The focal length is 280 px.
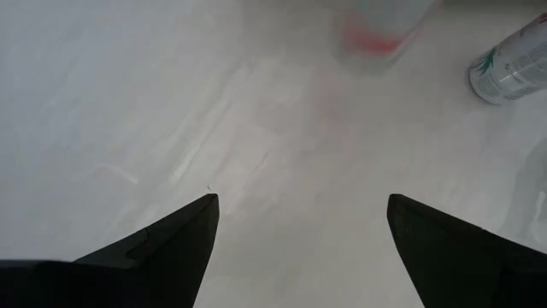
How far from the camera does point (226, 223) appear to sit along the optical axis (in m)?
0.248

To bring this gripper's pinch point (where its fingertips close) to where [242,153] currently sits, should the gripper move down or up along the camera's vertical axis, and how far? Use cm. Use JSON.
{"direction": "up", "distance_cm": 2.2}

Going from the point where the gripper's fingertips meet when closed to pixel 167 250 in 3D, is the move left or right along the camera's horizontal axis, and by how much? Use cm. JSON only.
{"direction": "left", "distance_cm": 3.7}

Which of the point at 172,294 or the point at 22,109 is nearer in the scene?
the point at 172,294

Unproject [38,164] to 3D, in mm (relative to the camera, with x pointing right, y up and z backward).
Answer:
(-212, -7, -243)

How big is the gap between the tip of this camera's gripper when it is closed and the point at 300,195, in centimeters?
14.9

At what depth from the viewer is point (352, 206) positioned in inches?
10.18

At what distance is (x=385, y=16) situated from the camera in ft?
0.968

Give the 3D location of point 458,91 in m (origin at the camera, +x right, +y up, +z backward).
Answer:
(0.191, 0.069, -0.287)

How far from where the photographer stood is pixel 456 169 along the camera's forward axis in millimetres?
273

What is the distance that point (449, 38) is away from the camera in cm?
29.7

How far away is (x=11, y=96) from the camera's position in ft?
0.825

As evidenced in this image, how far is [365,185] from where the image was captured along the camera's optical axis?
263mm

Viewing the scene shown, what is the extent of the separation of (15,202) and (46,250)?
1.98 inches

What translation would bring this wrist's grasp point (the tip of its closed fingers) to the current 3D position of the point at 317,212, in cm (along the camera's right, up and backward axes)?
(2.8, -3.3, -14.6)

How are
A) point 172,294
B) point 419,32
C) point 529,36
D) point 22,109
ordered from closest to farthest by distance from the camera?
point 172,294
point 529,36
point 22,109
point 419,32

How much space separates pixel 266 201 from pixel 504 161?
24.5 centimetres

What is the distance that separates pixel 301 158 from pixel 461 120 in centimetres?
17.3

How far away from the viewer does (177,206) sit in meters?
0.247

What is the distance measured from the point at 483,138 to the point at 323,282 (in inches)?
8.56

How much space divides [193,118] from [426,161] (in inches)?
9.08

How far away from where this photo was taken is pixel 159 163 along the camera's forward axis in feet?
0.826

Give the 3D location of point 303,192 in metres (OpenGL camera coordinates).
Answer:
(0.026, -0.033, -0.257)

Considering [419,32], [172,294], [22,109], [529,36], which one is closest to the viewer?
[172,294]

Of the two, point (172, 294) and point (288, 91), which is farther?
point (288, 91)

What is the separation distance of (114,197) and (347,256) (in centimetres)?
21.5

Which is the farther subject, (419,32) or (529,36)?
(419,32)
